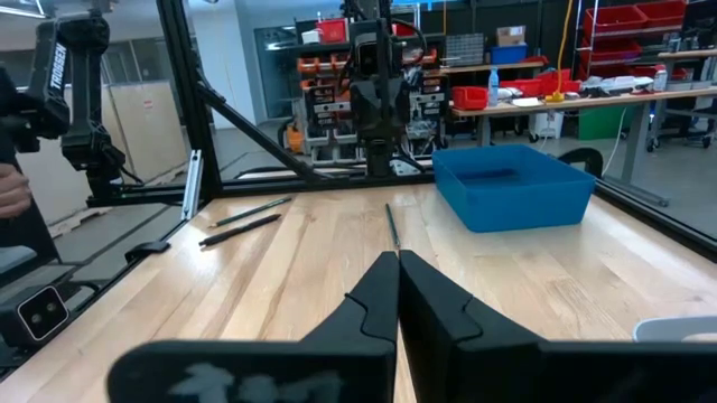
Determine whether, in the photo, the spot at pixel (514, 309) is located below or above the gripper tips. below
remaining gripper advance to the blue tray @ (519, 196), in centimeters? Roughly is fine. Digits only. 37
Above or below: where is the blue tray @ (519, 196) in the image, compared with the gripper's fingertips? above
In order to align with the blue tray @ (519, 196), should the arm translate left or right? right
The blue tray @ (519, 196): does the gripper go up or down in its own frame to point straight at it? down
